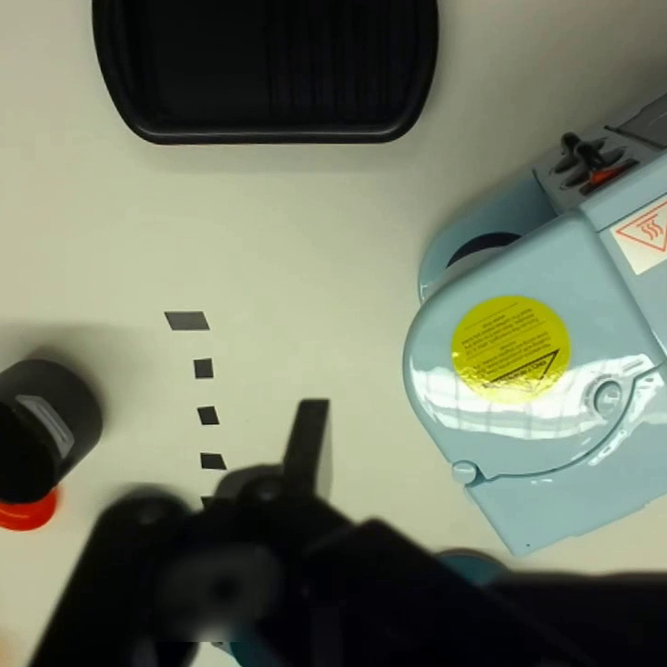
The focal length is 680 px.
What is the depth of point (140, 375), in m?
0.646
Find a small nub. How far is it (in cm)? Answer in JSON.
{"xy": [464, 472], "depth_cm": 40.7}
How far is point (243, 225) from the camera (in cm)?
58.0
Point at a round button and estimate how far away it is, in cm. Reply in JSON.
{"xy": [608, 398], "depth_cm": 37.6}
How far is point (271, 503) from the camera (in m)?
0.112
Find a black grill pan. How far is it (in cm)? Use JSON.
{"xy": [264, 124], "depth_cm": 52.9}
